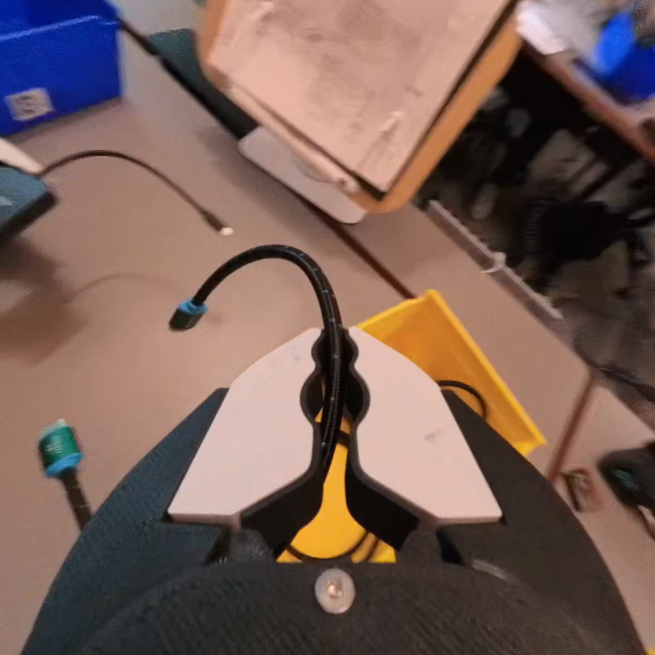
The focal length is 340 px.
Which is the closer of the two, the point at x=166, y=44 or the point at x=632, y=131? The point at x=166, y=44 is closer.
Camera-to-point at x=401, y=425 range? Roughly 0.081m.
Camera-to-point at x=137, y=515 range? Its depth is about 0.062m.
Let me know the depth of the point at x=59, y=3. 0.513m or so.
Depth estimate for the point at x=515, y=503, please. Maybe 0.063m.
